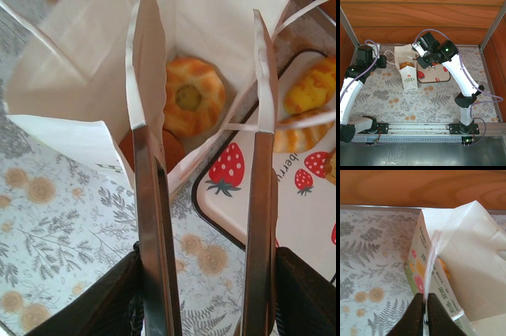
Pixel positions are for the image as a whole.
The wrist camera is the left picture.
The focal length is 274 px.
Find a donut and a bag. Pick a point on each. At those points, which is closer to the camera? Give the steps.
Donut: at (191, 94), depth ≈ 37.2 cm
Bag: at (62, 63), depth ≈ 19.7 cm
Comparison: 19.7 < 37.2
Closer to the camera: bag
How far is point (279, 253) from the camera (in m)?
0.085
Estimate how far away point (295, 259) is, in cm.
7.9
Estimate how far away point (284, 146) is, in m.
0.429
